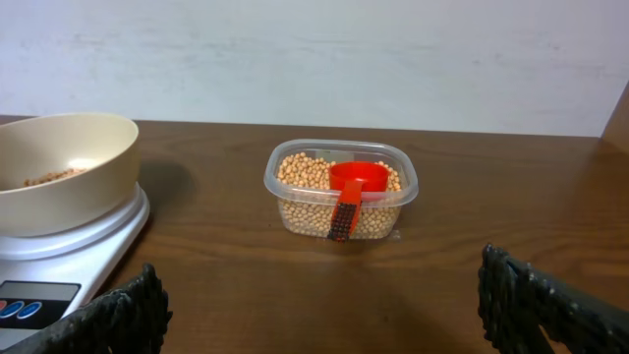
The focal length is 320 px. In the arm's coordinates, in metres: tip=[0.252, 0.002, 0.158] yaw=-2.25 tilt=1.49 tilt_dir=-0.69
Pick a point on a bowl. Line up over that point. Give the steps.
Bowl: at (51, 144)
Where the gripper would land: below the image
Gap right in the image: about -0.299 m
Gap up in the image: about 0.270 m
Image right, in the arm's axes = (cos(yaw), sin(yaw)) = (cos(-2.25), sin(-2.25)) = (-0.628, -0.778)
Image up, in the arm's axes = (-sin(yaw), cos(yaw)) = (0.778, -0.628)
Move = gap right * image right + gap up * image up = -0.299 * (-0.628, -0.778) + 0.270 * (0.778, -0.628) = (0.398, 0.063) m
New position = tip + move = (0.252, 0.002) + (0.398, 0.063) = (0.650, 0.065) m
Distance to move = sqrt(0.398^2 + 0.063^2) = 0.403 m
Lined up to begin with (within 0.02 m)? 0.403 >= 0.02, so no
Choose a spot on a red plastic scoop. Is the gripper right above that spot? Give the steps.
Red plastic scoop: at (352, 183)
Where the gripper would land: below the image
Gap right in the image: about 0.042 m
Gap up in the image: about 0.201 m
Image right, in the arm's axes = (cos(yaw), sin(yaw)) = (cos(-2.25), sin(-2.25)) = (-0.628, -0.778)
Image up, in the arm's axes = (-sin(yaw), cos(yaw)) = (0.778, -0.628)
Move = gap right * image right + gap up * image up = 0.042 * (-0.628, -0.778) + 0.201 * (0.778, -0.628) = (0.130, -0.159) m
New position = tip + move = (0.252, 0.002) + (0.130, -0.159) = (0.382, -0.157) m
Distance to move = sqrt(0.130^2 + (-0.159)^2) = 0.205 m
Lined up (within 0.02 m)? 0.205 >= 0.02, so no
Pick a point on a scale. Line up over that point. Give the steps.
Scale: at (57, 265)
Where the gripper would land: below the image
Gap right in the image: about -0.219 m
Gap up in the image: about 0.137 m
Image right, in the arm's axes = (cos(yaw), sin(yaw)) = (cos(-2.25), sin(-2.25)) = (-0.628, -0.778)
Image up, in the arm's axes = (-sin(yaw), cos(yaw)) = (0.778, -0.628)
Move = gap right * image right + gap up * image up = -0.219 * (-0.628, -0.778) + 0.137 * (0.778, -0.628) = (0.244, 0.084) m
New position = tip + move = (0.252, 0.002) + (0.244, 0.084) = (0.496, 0.086) m
Distance to move = sqrt(0.244^2 + 0.084^2) = 0.258 m
Lined up to begin with (within 0.02 m)? 0.258 >= 0.02, so no
